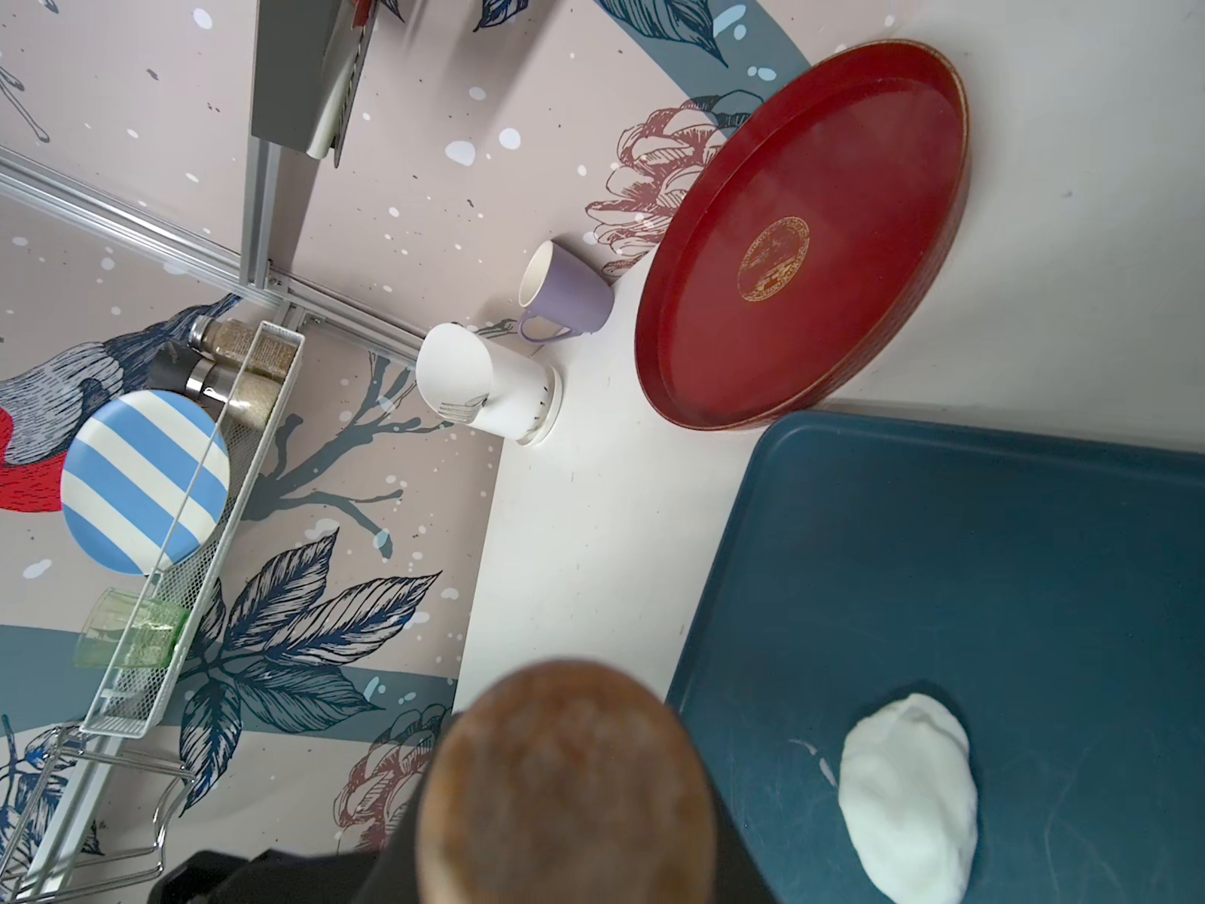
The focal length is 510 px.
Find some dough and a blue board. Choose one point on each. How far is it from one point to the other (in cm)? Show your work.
Dough: at (910, 799), depth ≈ 22.2 cm
Blue board: at (1023, 587), depth ≈ 22.5 cm
Difference in the image plane ≈ 10.0 cm
Depth difference = 22.5 - 22.2 = 0.3 cm
Total distance = sqrt(difference in the image plane^2 + depth difference^2) = sqrt(10.0^2 + 0.3^2) = 10.0 cm
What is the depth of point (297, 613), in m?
0.683
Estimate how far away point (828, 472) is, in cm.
32.2
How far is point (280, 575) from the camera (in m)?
0.683
